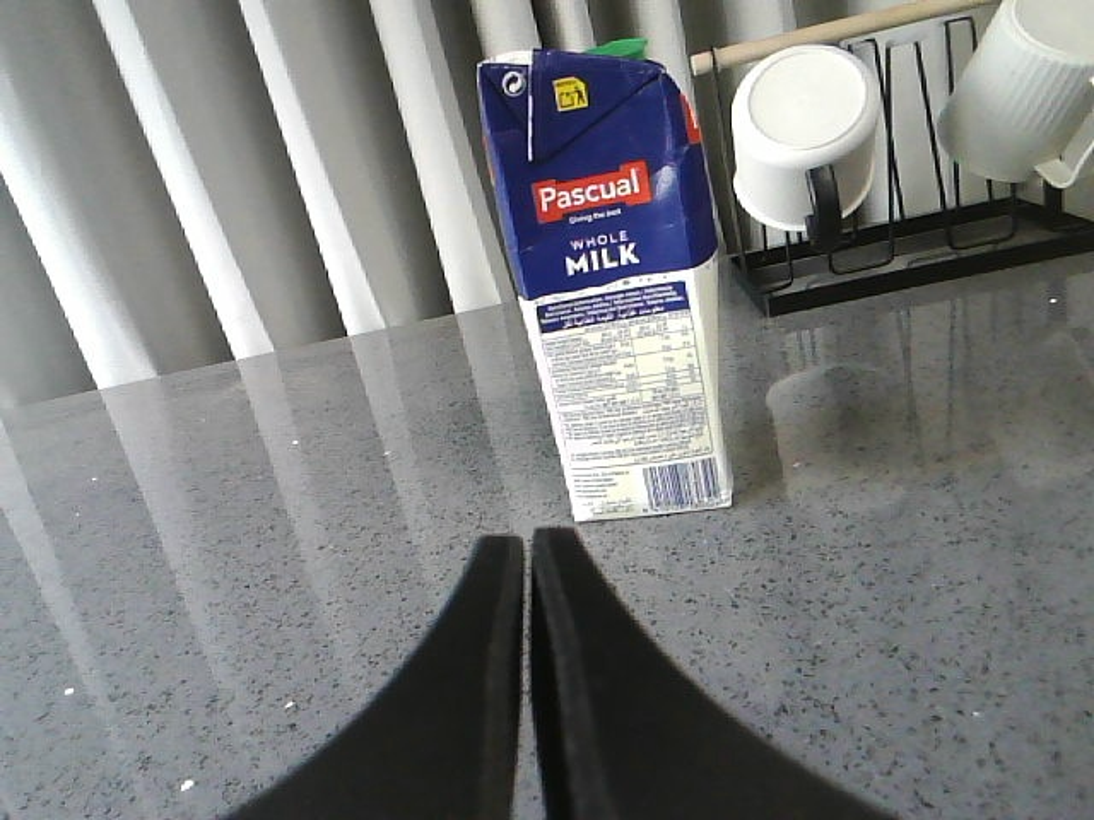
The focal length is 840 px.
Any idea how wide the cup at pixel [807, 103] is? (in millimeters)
about 87 millimeters
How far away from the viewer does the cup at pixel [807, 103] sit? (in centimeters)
about 52.3 centimeters
